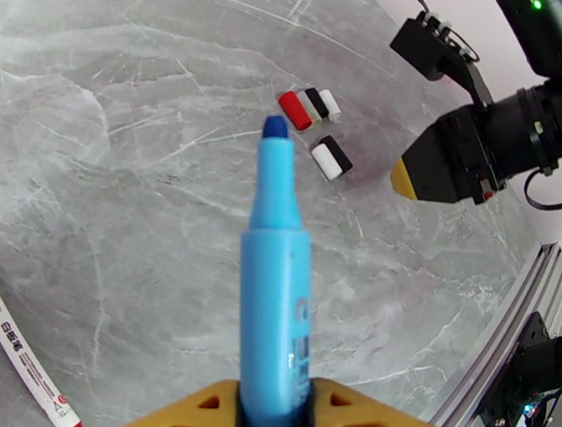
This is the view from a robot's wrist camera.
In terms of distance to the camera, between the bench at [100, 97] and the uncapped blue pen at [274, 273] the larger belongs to the bench.
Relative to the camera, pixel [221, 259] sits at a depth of 11.0 inches.
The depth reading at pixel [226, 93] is 13.7 inches.
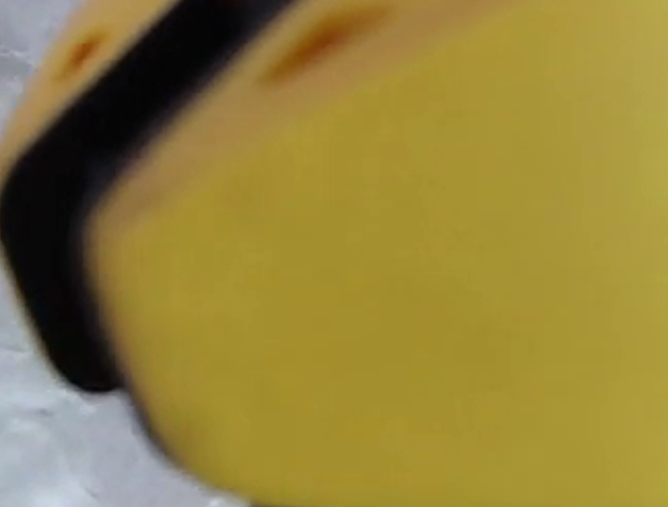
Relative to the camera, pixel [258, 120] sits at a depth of 1.3 inches.
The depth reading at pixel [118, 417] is 13.7 inches.
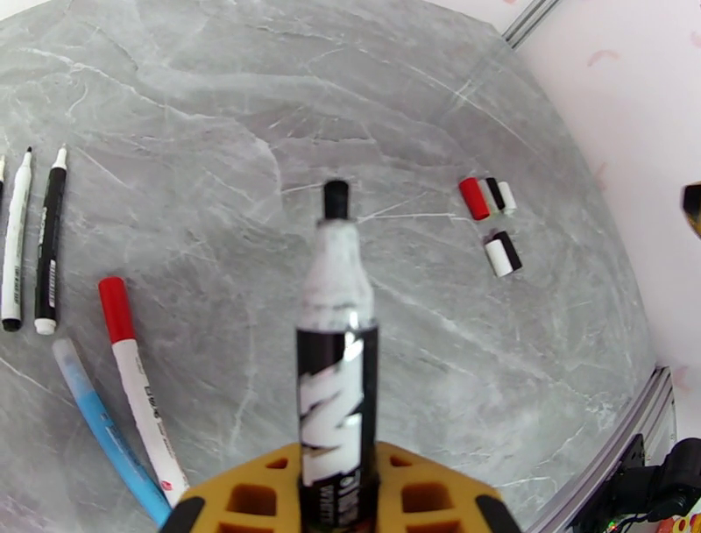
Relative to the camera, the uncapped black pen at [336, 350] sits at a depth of 2.3 inches.
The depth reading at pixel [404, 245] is 11.0 inches.
